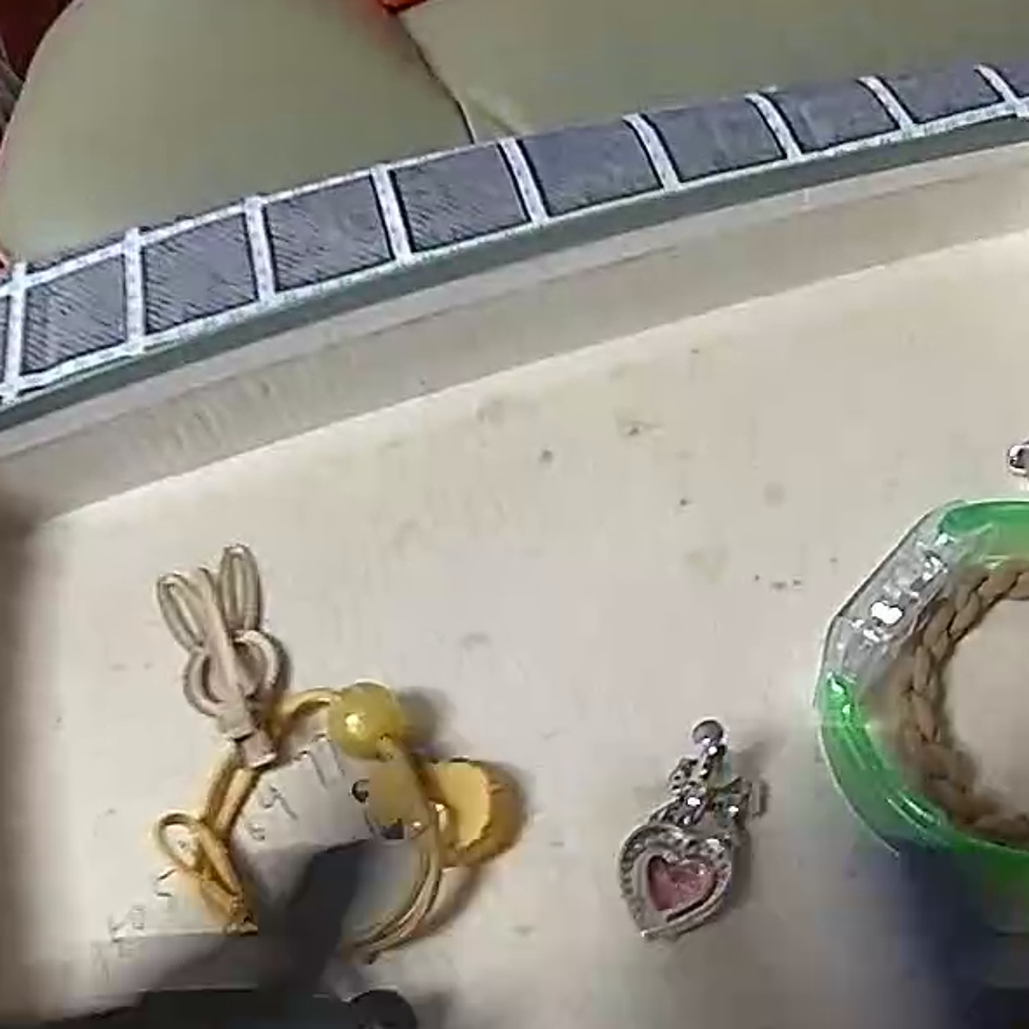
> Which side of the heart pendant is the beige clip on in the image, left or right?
Left.
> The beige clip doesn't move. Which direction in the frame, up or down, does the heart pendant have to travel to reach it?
Up.
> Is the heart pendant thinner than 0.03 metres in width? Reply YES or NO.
YES.
